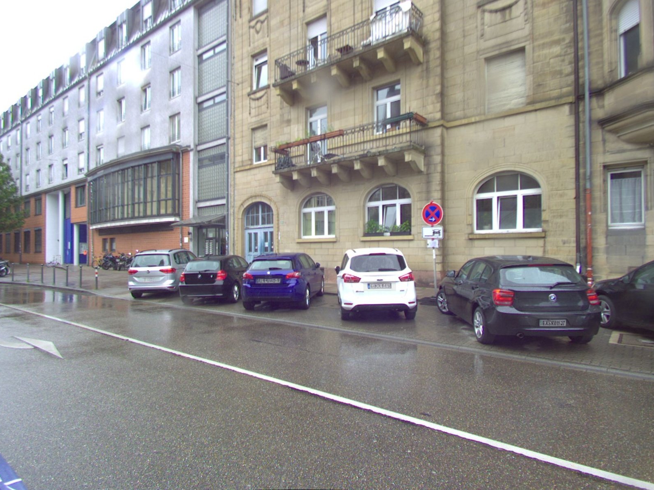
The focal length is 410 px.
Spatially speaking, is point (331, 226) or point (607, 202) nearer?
point (607, 202)

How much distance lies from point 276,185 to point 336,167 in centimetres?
464

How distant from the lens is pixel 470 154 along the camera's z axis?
1355cm

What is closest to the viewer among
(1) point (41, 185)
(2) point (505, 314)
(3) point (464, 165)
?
(2) point (505, 314)

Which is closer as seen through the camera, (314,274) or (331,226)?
(314,274)

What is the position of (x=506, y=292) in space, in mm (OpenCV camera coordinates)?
(2793, 730, 6565)

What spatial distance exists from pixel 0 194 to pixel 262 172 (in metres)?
31.5

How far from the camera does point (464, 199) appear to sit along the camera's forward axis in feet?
44.9

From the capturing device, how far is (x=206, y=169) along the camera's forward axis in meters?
23.0

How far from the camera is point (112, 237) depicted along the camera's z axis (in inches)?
1160

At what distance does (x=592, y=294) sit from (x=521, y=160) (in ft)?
24.1

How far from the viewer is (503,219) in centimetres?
1318

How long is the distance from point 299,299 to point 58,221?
130 feet

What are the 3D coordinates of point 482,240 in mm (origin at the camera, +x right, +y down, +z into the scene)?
(4948, -137, 13322)

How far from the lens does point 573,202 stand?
1184cm

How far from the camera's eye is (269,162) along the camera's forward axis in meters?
19.2

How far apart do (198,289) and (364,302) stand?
528cm

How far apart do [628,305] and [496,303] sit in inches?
67.9

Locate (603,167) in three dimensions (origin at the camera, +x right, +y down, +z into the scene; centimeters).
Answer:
(741, -203, 1144)

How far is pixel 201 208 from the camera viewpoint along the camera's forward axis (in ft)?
76.4

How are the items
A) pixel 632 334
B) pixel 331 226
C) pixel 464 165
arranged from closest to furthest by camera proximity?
pixel 632 334, pixel 464 165, pixel 331 226

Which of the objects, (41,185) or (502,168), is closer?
(502,168)

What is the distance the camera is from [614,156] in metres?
11.3
